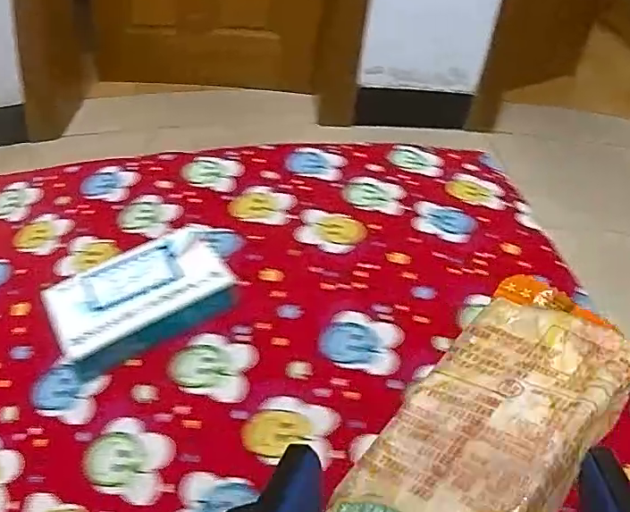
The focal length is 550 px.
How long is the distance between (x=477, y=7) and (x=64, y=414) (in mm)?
1459

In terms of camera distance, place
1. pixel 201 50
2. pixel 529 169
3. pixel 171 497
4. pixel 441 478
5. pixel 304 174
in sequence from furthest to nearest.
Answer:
pixel 201 50, pixel 529 169, pixel 304 174, pixel 171 497, pixel 441 478

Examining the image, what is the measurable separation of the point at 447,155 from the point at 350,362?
21.6 centimetres

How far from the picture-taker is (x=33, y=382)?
0.780ft

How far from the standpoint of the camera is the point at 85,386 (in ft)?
0.781

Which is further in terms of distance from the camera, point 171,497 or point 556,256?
point 556,256

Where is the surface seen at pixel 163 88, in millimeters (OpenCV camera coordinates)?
(-521, -554, 1730)

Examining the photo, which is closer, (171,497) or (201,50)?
(171,497)

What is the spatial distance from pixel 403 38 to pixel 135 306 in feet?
4.439

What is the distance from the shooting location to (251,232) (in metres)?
0.324

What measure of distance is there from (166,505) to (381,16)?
4.593ft

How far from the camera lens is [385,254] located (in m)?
0.315

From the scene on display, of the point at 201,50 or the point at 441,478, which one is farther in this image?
the point at 201,50

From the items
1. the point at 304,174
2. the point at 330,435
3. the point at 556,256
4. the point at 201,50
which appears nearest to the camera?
the point at 330,435

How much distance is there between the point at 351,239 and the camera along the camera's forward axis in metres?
0.324

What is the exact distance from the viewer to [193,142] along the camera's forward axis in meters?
1.484

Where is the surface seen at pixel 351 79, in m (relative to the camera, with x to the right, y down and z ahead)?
(0.085, -0.496, 1.493)

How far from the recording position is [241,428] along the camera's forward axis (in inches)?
8.88

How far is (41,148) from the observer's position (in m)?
1.470

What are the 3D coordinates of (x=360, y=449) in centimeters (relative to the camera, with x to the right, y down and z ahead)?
(1.7, 8.0, 21.8)

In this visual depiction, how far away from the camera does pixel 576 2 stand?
183.6cm

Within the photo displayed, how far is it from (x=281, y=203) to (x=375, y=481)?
258 millimetres

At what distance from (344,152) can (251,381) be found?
20.8 cm
